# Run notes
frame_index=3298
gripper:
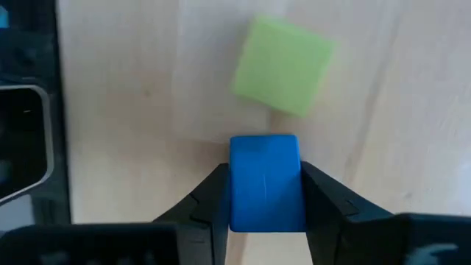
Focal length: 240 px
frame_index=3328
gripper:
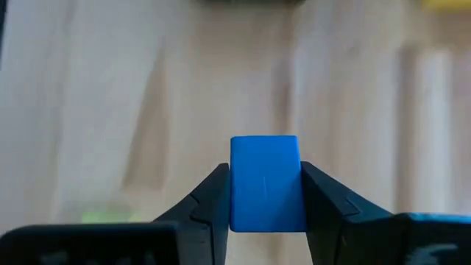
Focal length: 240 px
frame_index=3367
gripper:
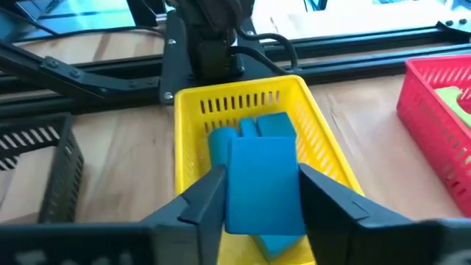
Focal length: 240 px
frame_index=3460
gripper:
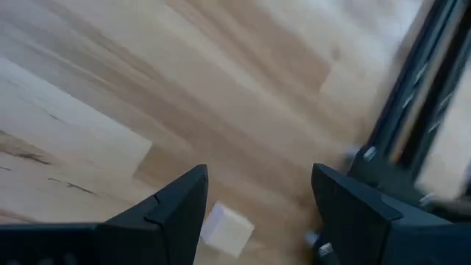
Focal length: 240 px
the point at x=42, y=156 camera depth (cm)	18.2
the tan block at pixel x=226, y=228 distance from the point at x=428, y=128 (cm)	30.4
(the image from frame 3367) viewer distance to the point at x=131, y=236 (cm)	3.6
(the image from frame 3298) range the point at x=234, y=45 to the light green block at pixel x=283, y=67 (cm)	2.4
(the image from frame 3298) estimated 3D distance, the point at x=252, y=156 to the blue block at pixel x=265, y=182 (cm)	1.2
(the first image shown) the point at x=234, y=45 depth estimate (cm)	10.0
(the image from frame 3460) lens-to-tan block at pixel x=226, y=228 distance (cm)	23.7
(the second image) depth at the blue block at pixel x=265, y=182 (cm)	9.6
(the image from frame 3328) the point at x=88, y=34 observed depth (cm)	18.6
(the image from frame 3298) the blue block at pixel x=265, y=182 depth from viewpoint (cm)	9.4
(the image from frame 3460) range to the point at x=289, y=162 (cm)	26.0
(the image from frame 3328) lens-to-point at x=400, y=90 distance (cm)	19.7
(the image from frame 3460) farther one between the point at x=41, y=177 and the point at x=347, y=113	point at x=347, y=113
